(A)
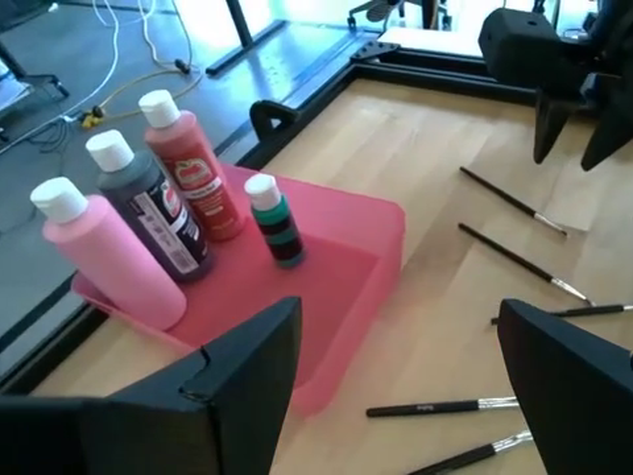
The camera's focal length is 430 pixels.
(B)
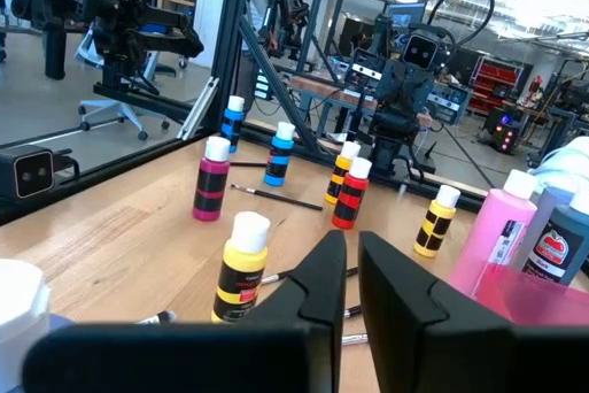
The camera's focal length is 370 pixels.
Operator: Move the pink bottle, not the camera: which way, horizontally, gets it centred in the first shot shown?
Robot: right
